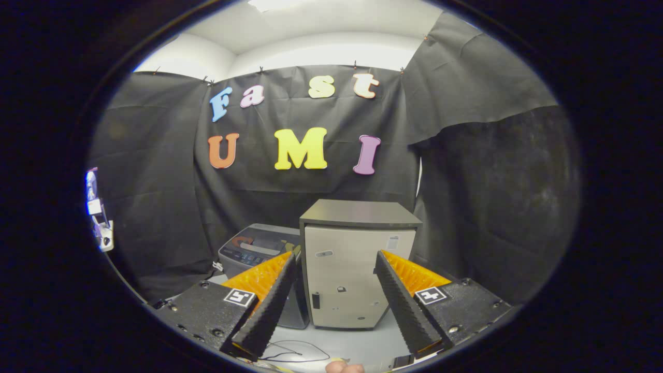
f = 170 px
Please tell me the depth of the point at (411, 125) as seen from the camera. 90.7 centimeters.
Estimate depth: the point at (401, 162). 103.1 centimeters.
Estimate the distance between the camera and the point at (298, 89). 95.6 centimeters.
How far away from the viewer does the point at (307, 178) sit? 110.5 centimeters.
